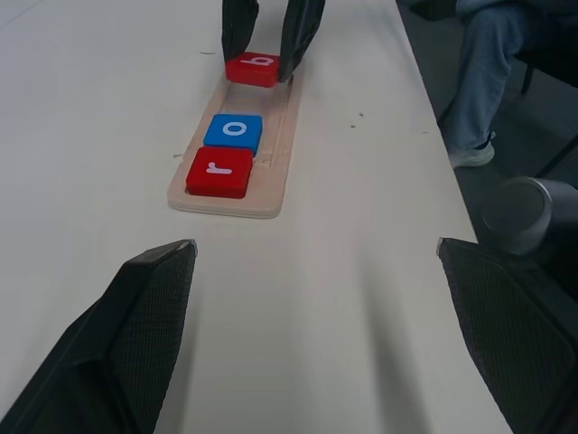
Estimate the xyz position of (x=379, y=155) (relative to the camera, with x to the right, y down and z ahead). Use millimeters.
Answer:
(58, -41, 227)

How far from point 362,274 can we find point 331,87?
16.9 centimetres

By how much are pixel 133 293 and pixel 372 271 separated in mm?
126

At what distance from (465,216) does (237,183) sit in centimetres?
12.6

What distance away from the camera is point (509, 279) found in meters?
0.071

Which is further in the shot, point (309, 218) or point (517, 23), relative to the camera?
point (517, 23)

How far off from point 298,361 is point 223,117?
0.155m

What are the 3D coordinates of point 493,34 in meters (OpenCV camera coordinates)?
(0.531, -0.478, 0.914)

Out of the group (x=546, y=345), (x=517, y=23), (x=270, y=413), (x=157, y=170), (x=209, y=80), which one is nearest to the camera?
(x=546, y=345)

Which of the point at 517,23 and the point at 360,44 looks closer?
the point at 360,44

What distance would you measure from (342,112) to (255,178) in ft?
0.308

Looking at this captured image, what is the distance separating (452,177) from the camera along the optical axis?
21.6 centimetres

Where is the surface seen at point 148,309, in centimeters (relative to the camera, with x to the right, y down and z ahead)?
(-2.8, 1.8, 7.0)

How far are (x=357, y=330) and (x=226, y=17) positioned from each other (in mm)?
197

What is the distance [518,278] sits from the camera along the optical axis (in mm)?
70

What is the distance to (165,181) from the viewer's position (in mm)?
205

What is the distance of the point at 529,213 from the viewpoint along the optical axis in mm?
317

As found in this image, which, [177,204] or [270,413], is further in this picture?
[177,204]

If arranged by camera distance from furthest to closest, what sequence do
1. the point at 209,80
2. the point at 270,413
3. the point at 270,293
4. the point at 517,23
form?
the point at 517,23 → the point at 209,80 → the point at 270,293 → the point at 270,413

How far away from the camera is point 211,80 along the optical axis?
275mm

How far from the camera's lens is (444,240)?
0.100 metres

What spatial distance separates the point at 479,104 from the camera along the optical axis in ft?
3.186

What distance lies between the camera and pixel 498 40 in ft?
2.999
